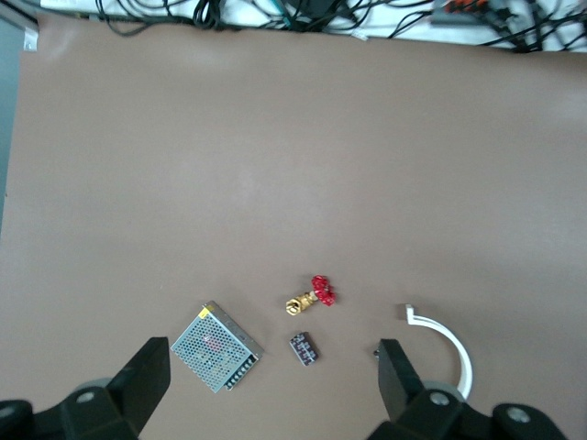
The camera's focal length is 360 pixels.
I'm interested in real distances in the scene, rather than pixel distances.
Based on this photo, what's the distance between point (x=455, y=96) and point (x=205, y=289)? A rough figure will do.
53 cm

Point (x=455, y=96) — depth? A rough figure will do.
55 cm

How far is point (x=76, y=413) from point (x=47, y=336)? A rough figure will do.
76 cm

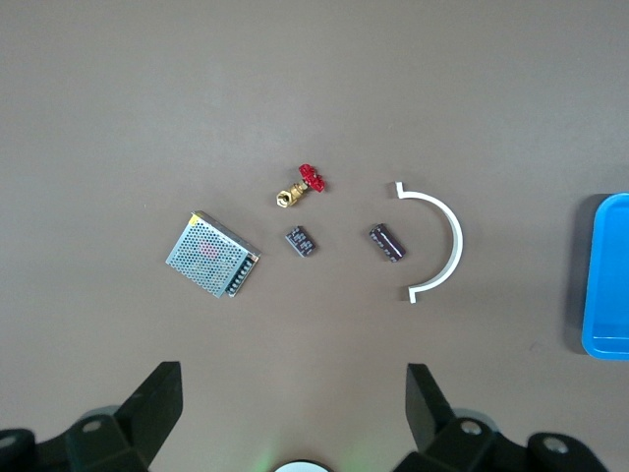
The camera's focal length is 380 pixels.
Based on this photo, what's the distance between point (x=323, y=417) and the capacitor near (x=386, y=242)? A rough figure will do.
35 cm

The capacitor near (x=386, y=242) — depth? A rough figure will do.
61 cm

How far is point (x=579, y=222) from point (x=424, y=170)? A rough figure will do.
26 cm

